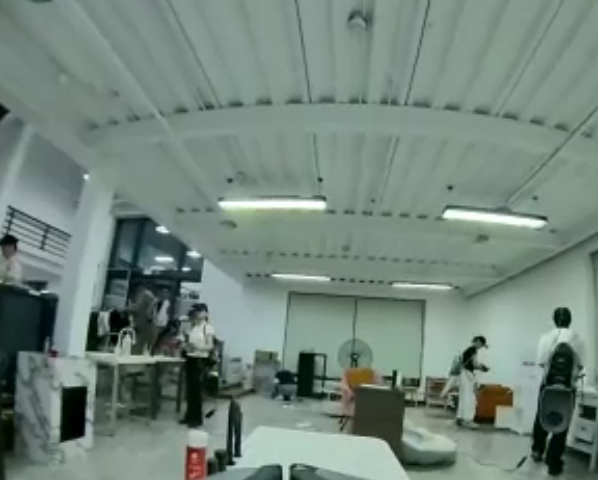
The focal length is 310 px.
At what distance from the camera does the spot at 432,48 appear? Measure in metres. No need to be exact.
1.84 m.
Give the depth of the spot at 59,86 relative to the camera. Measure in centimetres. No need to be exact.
213 cm, roughly.
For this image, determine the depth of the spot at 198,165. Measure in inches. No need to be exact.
Estimated at 131 in.
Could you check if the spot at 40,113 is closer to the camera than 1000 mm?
no
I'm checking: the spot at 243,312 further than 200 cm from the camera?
yes
